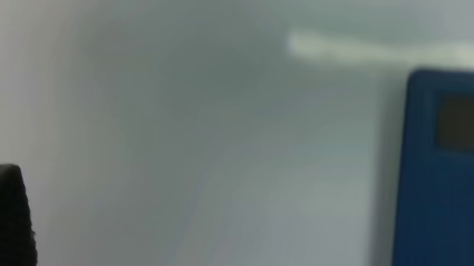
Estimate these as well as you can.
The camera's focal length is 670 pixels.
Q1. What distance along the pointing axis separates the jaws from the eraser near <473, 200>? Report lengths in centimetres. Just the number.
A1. 10.9

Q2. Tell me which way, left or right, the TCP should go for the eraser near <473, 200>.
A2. right

